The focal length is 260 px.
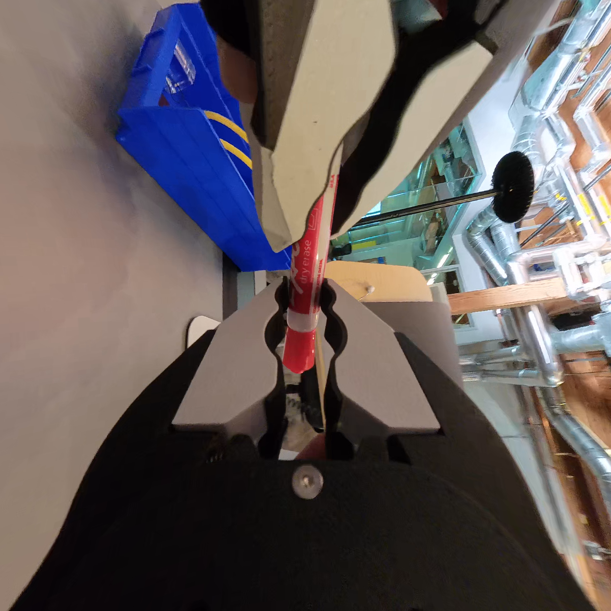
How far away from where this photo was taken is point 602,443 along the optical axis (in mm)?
2323

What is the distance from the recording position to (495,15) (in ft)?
0.241

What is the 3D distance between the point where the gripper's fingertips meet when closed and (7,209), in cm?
19.8

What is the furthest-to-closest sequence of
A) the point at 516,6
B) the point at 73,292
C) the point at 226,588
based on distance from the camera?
the point at 73,292 → the point at 516,6 → the point at 226,588

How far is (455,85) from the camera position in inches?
3.38

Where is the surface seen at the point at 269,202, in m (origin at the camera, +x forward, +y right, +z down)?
(0.094, -0.013, -0.038)

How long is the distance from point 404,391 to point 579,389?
4.496 meters

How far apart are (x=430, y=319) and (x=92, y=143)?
0.462 metres

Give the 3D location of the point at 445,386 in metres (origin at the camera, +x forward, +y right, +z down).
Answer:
(0.074, 0.040, 0.023)

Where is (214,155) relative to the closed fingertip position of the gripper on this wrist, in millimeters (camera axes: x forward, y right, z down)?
(106, -93, -137)

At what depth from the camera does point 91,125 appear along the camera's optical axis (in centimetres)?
23.1

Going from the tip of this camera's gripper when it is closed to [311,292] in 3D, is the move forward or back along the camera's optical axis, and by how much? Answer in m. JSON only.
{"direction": "back", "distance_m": 0.027}

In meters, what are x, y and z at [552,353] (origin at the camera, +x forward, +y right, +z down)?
(2.374, 2.292, 0.441)

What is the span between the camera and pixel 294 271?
0.407ft

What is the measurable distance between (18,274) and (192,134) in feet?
0.584

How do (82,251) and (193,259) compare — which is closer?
(82,251)

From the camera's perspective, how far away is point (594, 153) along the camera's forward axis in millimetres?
2204

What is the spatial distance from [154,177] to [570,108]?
400.3 centimetres

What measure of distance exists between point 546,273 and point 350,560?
12.084 feet

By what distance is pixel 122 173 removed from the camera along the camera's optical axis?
25.6cm

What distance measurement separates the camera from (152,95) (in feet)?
0.785

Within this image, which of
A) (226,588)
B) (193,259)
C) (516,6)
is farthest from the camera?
(193,259)

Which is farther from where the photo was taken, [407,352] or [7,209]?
[7,209]

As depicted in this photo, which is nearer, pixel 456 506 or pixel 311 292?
pixel 456 506

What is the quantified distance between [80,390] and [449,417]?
9.47 inches

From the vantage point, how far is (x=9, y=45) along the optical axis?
179 mm

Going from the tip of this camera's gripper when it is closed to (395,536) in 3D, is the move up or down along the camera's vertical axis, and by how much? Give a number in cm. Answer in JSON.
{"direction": "down", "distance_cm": 5.3}
